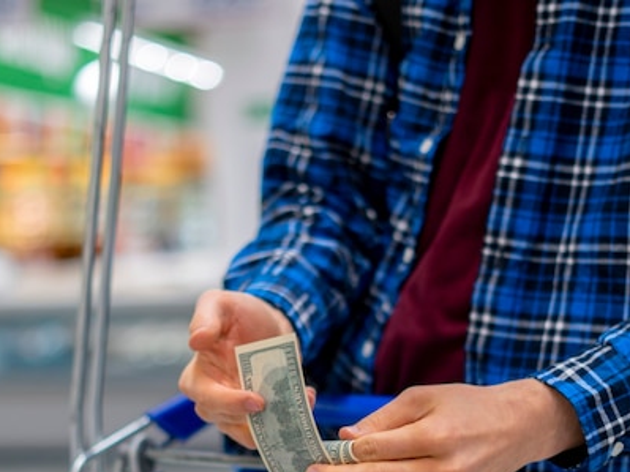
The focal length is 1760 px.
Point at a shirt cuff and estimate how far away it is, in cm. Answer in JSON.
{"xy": [603, 406], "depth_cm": 123.5}
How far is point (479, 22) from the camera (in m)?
1.474
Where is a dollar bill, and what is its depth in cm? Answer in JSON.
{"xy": [288, 423], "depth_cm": 123.8}
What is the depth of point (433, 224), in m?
1.474
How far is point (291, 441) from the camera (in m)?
1.233
